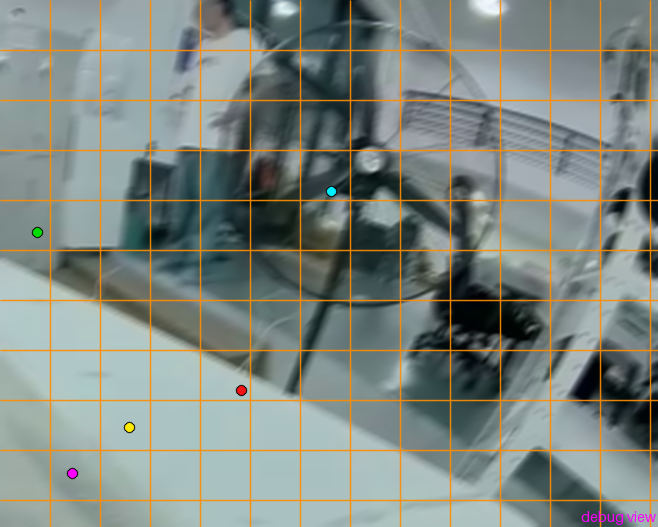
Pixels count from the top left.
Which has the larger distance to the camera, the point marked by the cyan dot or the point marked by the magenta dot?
the point marked by the cyan dot
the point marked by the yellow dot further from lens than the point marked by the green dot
no
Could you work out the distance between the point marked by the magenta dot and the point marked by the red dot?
about 14.0 cm
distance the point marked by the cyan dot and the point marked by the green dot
about 224.6 cm
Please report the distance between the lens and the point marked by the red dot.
about 22.9 cm
